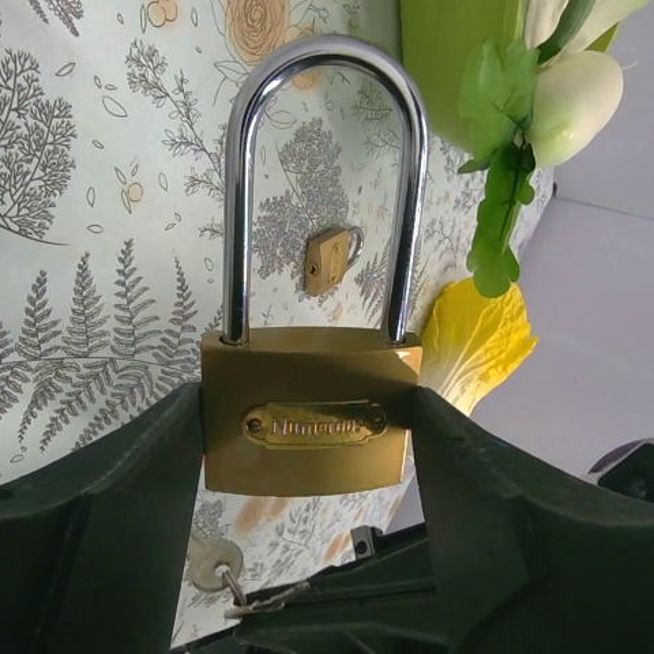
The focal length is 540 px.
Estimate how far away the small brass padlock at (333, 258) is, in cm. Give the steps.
True size ≈ 3.7 cm
Endpoints: (333, 228), (333, 286)
Size in the image = 286 − 228 = 58 px
Depth = focal length × true size ÷ size in the image = 540 × 3.7 ÷ 58 = 34.4 cm
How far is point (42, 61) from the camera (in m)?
0.160
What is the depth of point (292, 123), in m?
0.268
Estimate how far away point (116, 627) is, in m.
0.080
